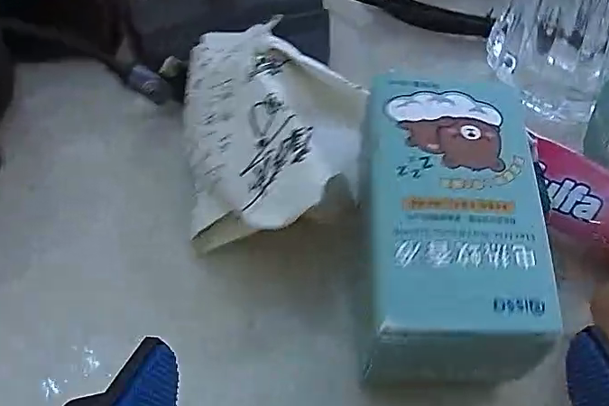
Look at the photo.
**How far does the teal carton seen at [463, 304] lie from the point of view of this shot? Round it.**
0.13 m

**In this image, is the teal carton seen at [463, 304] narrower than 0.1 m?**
Yes

